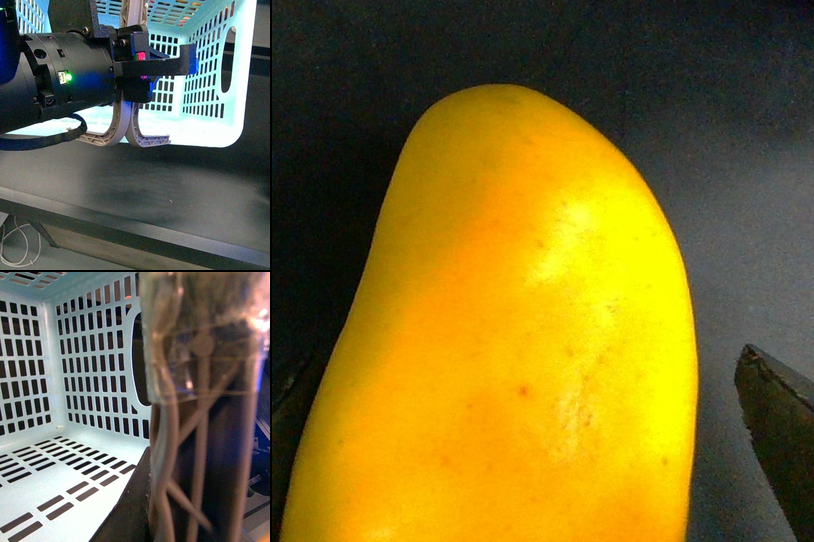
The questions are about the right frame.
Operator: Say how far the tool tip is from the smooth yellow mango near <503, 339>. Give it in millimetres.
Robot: 34
